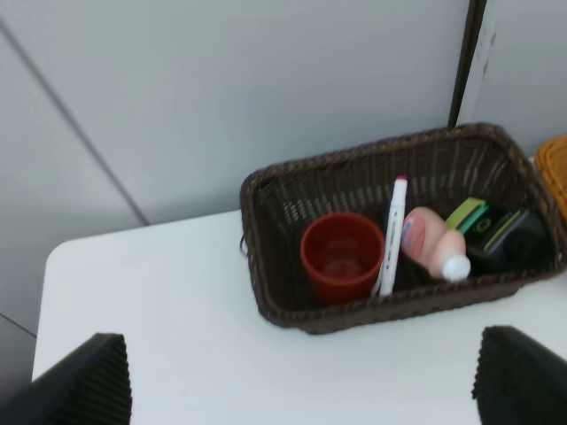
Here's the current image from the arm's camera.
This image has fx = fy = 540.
Along the direction of approach, how far does the dark basket seen at (390, 311) lie ahead of the tips? Give it in cm.
31.5 cm.
what's the side-to-side gap from the fingers to the dark basket seen at (390, 311)
Give it in cm.
9.1 cm to the right.
